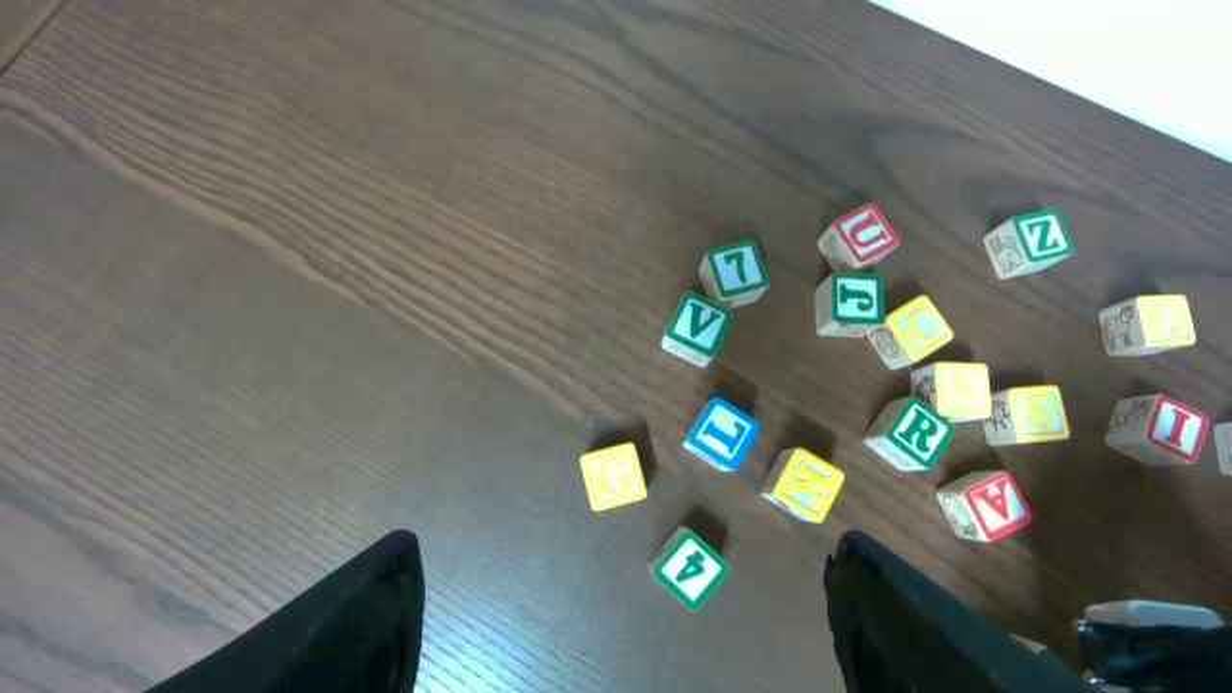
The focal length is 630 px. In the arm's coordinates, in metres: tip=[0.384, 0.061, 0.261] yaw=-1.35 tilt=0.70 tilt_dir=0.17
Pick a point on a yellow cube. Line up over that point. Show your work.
Yellow cube: at (613, 480)
Going straight down, the gripper lands at: (596, 519)
Error right in the image ≈ 0.008 m
Error up in the image ≈ 0.021 m
Image right, in the arm's axes = (cos(yaw), sin(yaw)) = (cos(-1.35), sin(-1.35)) = (0.219, -0.976)
Image up, in the arm's axes = (-sin(yaw), cos(yaw)) = (0.976, 0.219)
Move = error right × image right + error up × image up = 0.008 × (0.219, -0.976) + 0.021 × (0.976, 0.219) = (0.022, -0.003) m
New position = tip + move = (0.384, 0.061) + (0.022, -0.003) = (0.406, 0.058) m
Length of the move = √(0.022² + (-0.003)²) = 0.022 m
Lined up before the move (within 0.02 m)? 0.022 ≥ 0.02, so no
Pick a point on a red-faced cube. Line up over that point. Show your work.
Red-faced cube: at (857, 241)
Going straight down, the gripper lands at: (596, 519)
Error right in the image ≈ 0.148 m
Error up in the image ≈ 0.157 m
Image right, in the arm's axes = (cos(yaw), sin(yaw)) = (cos(-1.35), sin(-1.35)) = (0.219, -0.976)
Image up, in the arm's axes = (-sin(yaw), cos(yaw)) = (0.976, 0.219)
Move = error right × image right + error up × image up = 0.148 × (0.219, -0.976) + 0.157 × (0.976, 0.219) = (0.186, -0.110) m
New position = tip + move = (0.384, 0.061) + (0.186, -0.110) = (0.570, -0.049) m
Length of the move = √(0.186² + (-0.110)²) = 0.216 m
Lined up before the move (within 0.02 m)? 0.216 ≥ 0.02, so no
